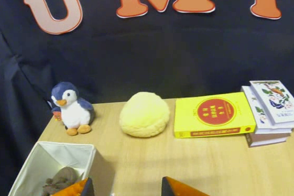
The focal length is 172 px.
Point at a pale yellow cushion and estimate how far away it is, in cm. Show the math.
Position in the image: (145, 114)
Opposite edges: (121, 111), (169, 119)
Span in the image = √((169 - 121)² + (119 - 111)²) = 49 px
True span ≈ 15.7 cm
Distance from the camera = focal length · true span / span in the image = 172 · 15.7 / 49 = 55.1 cm
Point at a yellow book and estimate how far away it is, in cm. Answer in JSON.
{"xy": [213, 115], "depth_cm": 50.6}
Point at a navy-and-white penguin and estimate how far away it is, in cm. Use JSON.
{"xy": [72, 108], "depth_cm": 61.8}
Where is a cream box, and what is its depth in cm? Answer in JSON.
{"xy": [33, 172], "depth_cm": 38.8}
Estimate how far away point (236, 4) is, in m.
0.397
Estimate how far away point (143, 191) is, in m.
0.421
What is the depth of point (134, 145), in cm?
55.8
